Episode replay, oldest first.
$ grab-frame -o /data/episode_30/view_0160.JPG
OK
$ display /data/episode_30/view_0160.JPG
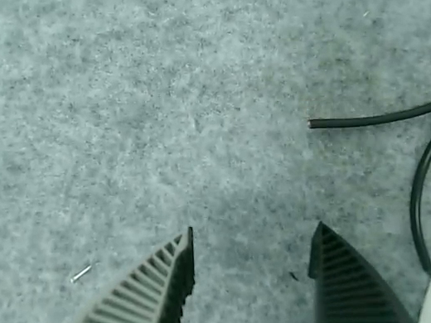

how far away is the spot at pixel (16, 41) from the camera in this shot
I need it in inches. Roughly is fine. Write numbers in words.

seven inches

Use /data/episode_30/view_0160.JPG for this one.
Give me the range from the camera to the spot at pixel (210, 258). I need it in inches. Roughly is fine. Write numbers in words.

six inches

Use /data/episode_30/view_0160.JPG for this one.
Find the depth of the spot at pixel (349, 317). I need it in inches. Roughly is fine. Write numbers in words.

three inches

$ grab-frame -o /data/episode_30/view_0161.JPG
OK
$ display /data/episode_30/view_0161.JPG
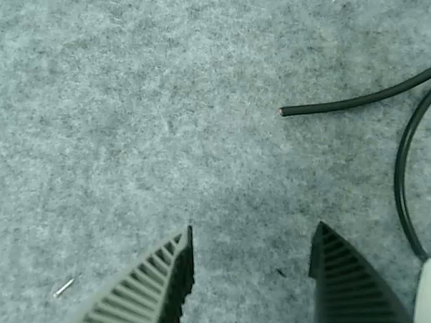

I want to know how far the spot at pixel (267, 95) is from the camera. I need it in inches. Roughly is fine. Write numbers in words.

seven inches

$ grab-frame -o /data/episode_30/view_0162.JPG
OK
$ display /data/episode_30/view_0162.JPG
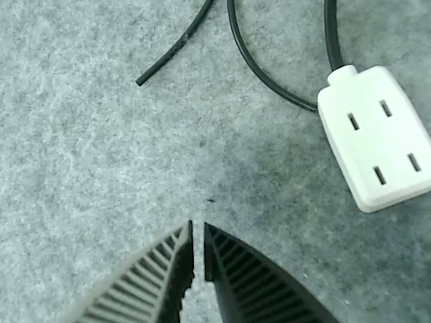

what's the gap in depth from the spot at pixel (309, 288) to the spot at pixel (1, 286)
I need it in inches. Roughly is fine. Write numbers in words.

two inches

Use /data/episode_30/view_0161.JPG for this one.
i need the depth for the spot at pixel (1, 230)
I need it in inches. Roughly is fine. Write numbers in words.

six inches

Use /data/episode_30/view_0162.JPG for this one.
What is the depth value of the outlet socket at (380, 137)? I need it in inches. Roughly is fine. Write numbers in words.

five inches

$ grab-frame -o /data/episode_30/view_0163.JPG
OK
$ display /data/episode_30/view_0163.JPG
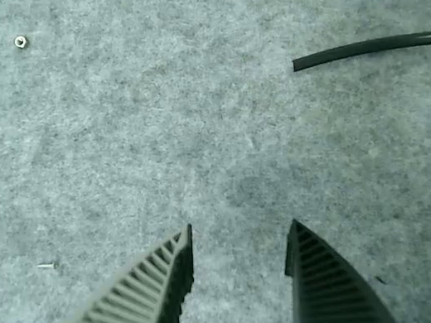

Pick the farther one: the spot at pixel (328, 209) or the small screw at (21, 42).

the small screw at (21, 42)

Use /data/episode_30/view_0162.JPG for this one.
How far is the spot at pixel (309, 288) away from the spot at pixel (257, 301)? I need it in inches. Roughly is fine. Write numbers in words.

three inches

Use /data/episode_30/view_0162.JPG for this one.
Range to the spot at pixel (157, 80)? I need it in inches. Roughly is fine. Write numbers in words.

seven inches

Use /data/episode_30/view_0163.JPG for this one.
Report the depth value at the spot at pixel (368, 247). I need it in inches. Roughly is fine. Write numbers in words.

six inches

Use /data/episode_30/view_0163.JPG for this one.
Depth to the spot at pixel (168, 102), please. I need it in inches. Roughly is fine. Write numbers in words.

seven inches

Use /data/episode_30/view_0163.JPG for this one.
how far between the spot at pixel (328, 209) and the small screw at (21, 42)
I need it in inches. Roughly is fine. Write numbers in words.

six inches

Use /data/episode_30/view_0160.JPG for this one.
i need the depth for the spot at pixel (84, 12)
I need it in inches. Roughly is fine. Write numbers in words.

seven inches

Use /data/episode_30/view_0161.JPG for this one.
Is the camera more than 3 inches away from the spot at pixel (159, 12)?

yes

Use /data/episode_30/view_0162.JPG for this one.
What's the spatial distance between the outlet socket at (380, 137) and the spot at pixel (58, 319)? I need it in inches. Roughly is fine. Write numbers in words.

seven inches

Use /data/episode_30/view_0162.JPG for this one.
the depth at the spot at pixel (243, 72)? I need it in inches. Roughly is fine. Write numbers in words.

seven inches

